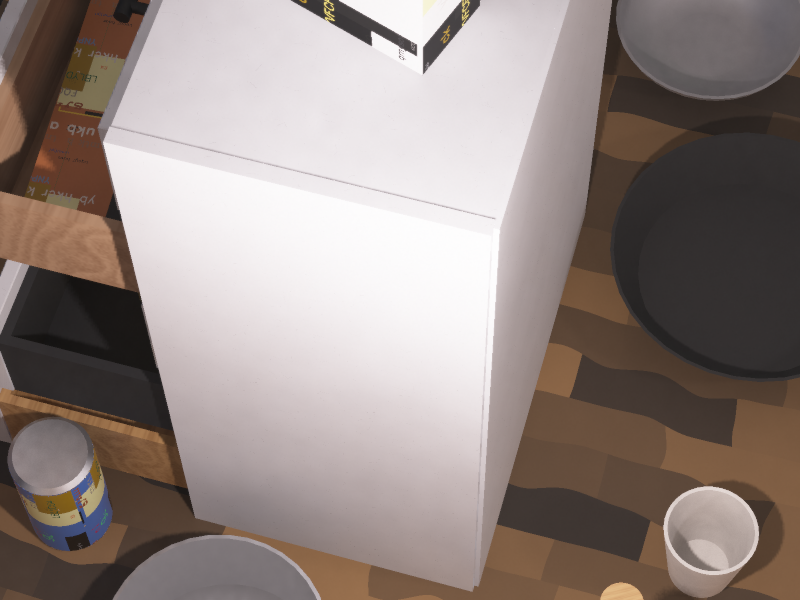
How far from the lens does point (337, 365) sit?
56.61 inches

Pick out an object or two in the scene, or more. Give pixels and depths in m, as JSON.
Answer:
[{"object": "can", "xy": [60, 483], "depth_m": 1.649}, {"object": "cup", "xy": [708, 539], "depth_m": 1.745}]

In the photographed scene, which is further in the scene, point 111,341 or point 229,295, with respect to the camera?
point 111,341

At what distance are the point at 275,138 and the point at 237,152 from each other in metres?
0.024

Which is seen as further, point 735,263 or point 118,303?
point 735,263

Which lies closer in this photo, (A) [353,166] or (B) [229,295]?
(A) [353,166]

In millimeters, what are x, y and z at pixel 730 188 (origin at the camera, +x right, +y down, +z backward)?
(289, -98, -1903)

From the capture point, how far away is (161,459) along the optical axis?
5.665 feet

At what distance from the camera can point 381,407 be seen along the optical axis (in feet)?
4.843

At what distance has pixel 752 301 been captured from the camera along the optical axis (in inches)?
72.82

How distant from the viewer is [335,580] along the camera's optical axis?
173.9 centimetres

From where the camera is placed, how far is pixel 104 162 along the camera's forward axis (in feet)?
4.852

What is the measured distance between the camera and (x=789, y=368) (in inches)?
71.63

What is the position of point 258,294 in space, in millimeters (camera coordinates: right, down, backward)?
(-90, -3, -1380)

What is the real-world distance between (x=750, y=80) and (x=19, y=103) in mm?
743

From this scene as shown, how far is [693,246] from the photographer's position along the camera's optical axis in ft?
6.154

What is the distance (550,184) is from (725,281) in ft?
1.366

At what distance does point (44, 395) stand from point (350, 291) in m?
0.425
